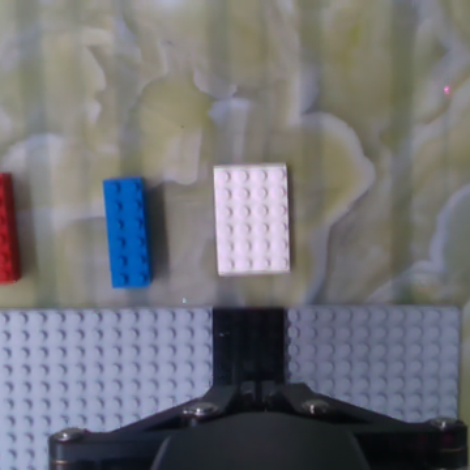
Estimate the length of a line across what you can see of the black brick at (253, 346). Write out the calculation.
Physical size ≈ 3.3 cm
Opposite edges: (213, 346), (286, 346)
Apparent size = 286 - 213 = 73 px
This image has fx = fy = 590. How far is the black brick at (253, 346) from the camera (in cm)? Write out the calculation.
Distance = focal length · physical size / apparent size = 590 · 3.3 / 73 = 26.7 cm
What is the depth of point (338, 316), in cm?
26.7
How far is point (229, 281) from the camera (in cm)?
26.6
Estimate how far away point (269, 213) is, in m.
0.26
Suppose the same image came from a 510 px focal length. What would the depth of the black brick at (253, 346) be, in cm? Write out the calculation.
Distance = focal length · physical size / apparent size = 510 · 3.3 / 73 = 23.1 cm
